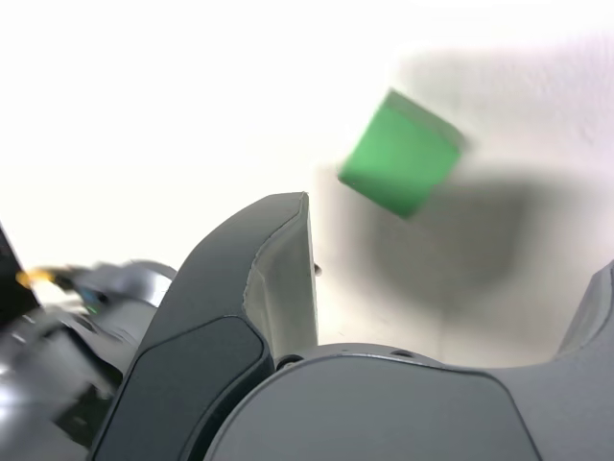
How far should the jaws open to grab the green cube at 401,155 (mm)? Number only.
40
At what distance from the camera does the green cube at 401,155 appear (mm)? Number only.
161
